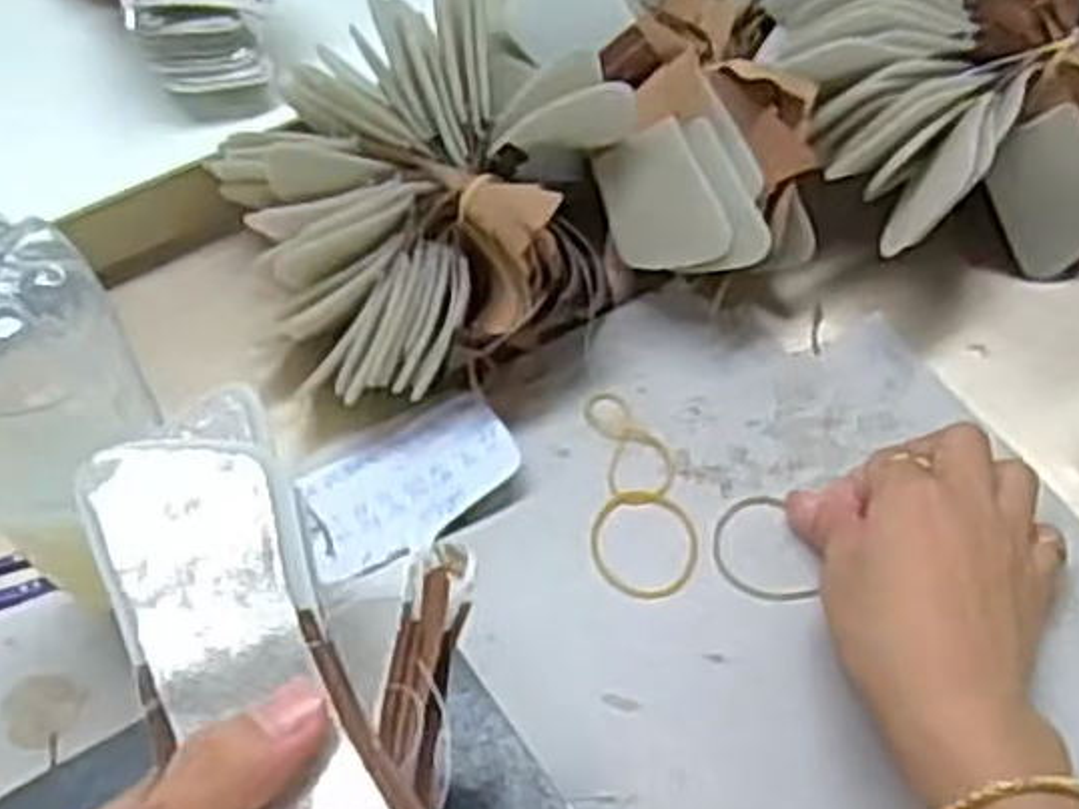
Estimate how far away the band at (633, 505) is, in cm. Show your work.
Edges: (643, 490), (643, 601)
Actual span ≈ 4.4 cm
Span in pixels = 601 − 490 = 111 px
Focal length ≈ 1390 px
Distance from the camera = focal length × actual span / span in pixels = 1390 × 4.4 / 111 = 55.1 cm
